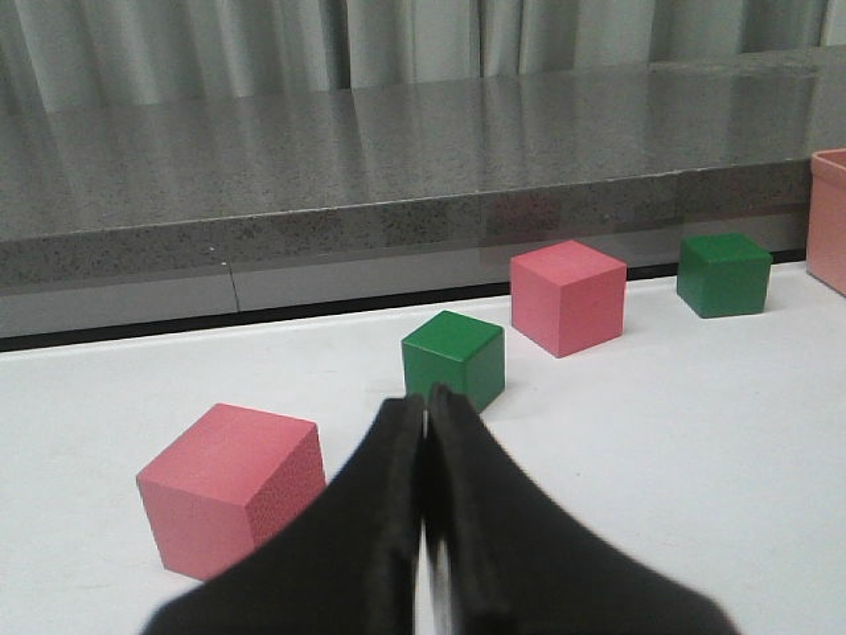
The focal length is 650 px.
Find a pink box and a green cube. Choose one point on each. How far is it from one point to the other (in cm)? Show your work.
Pink box: at (242, 470), depth ~ 30.0 cm
Green cube: at (456, 351), depth ~ 39.9 cm
Offset in the image plane ~ 11.3 cm
Depth offset = 39.9 - 30.0 = 9.9 cm
Distance = sqrt(offset in the image plane**2 + depth offset**2) = sqrt(11.3**2 + 9.9**2) = 15.0 cm
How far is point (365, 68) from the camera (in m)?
1.033
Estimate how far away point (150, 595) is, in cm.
31.3
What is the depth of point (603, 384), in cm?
43.8
